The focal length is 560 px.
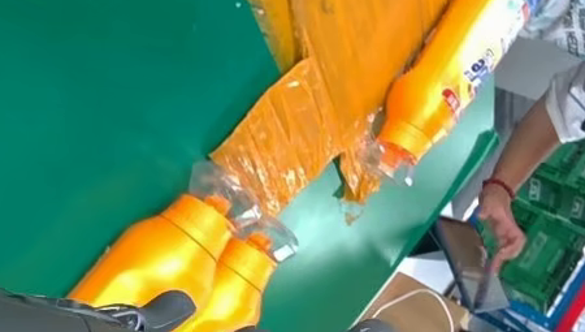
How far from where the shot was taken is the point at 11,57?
11.92 inches

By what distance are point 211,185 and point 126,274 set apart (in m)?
0.092

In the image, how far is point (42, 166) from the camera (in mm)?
338

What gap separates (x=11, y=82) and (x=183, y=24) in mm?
125

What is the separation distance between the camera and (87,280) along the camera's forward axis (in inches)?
14.77

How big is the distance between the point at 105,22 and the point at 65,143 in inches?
3.08

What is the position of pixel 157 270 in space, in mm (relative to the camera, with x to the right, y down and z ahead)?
(-93, 72, 377)

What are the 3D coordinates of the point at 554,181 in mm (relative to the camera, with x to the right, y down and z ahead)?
(1333, 85, 2924)

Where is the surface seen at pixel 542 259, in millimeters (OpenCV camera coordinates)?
(1201, 455, 2724)

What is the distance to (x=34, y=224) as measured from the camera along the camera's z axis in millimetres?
348

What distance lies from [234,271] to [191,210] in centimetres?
7.9

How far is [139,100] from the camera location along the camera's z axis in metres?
0.380

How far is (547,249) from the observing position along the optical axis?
2753 millimetres

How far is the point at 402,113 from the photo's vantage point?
0.578m

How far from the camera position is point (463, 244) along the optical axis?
90.7cm

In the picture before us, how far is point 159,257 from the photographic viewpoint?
38.0cm

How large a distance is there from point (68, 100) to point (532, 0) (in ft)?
1.634

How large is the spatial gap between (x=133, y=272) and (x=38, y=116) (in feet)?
0.387
